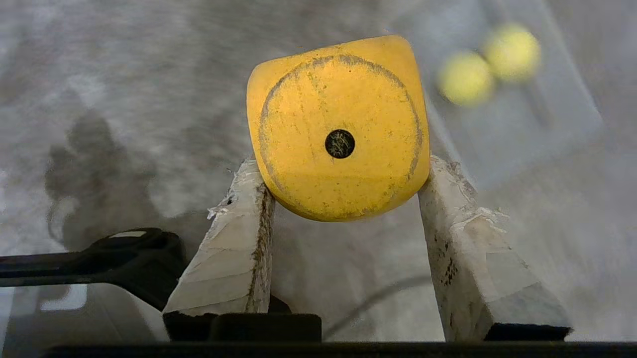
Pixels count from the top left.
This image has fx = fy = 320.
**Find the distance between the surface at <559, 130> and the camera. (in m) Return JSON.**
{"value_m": 0.492}

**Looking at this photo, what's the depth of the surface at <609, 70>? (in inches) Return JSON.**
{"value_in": 18.7}

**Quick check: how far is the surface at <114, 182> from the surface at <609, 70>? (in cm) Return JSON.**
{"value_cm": 81.4}

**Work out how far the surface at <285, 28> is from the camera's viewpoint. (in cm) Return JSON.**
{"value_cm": 49.1}

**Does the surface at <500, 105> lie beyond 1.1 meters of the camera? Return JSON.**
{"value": false}

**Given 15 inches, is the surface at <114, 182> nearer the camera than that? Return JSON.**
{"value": false}

